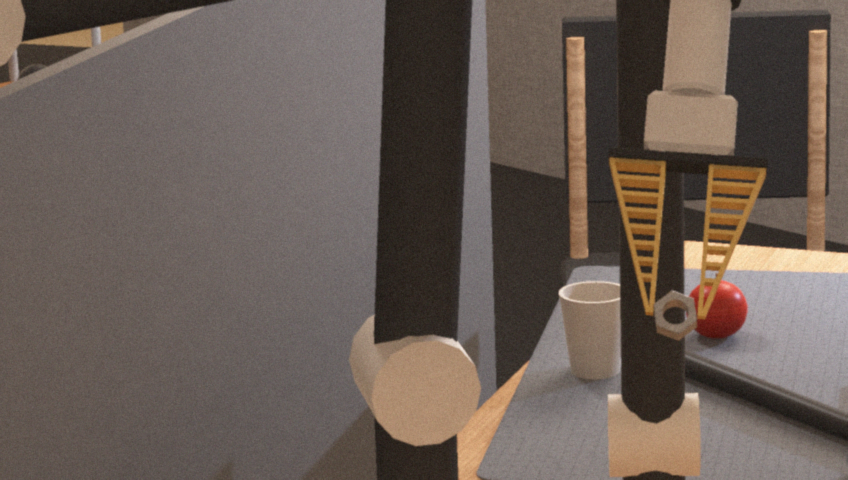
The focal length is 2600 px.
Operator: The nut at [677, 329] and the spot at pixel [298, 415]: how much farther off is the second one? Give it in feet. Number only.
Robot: 3.3
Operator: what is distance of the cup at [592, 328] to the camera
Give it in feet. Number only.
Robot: 8.5
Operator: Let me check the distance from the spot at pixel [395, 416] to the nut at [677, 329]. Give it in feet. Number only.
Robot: 1.7
